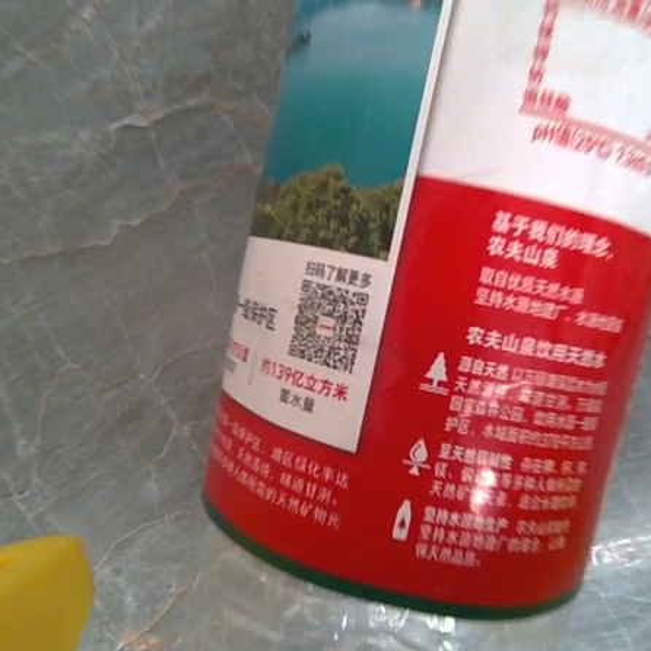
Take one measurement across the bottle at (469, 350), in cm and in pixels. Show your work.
True size ~ 5.9 cm
Edge pixels: (238, 302), (632, 384)
Size in the image = sqrt((632 - 238)**2 + (384 - 302)**2) = 402 px
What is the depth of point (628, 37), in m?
0.066
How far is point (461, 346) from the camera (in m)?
0.069
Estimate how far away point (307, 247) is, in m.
0.075
